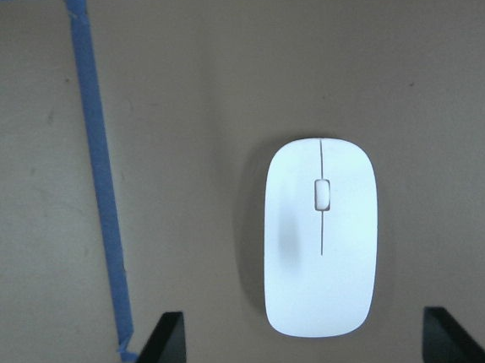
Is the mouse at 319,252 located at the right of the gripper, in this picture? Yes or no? yes
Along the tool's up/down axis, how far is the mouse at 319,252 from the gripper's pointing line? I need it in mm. 14mm up
